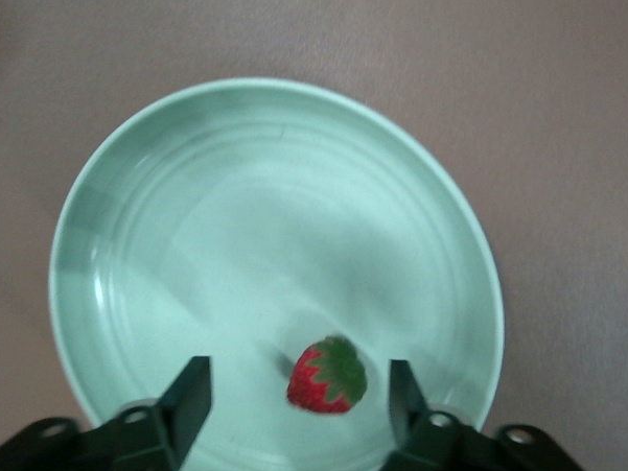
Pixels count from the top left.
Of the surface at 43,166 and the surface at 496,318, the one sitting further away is the surface at 43,166.
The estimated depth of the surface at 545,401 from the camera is 172 millimeters.
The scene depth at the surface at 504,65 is 155 millimeters.
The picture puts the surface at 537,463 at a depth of 92 millimeters.
